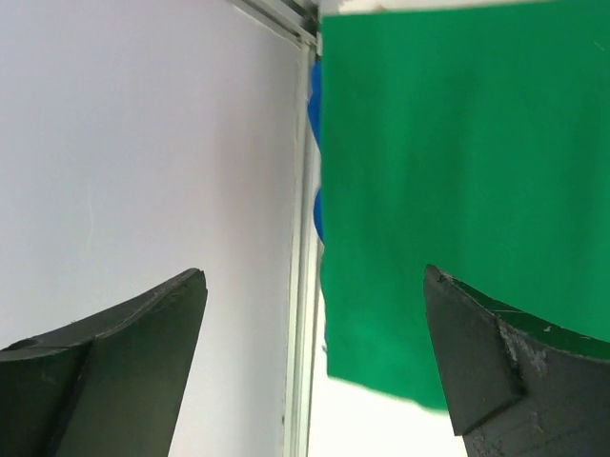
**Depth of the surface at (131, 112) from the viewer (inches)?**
10 in

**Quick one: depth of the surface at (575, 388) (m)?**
0.06 m

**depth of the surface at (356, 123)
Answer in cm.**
21 cm

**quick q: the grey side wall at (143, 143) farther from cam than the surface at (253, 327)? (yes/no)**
no

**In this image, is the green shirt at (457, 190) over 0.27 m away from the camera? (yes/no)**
no

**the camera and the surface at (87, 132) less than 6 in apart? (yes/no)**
no

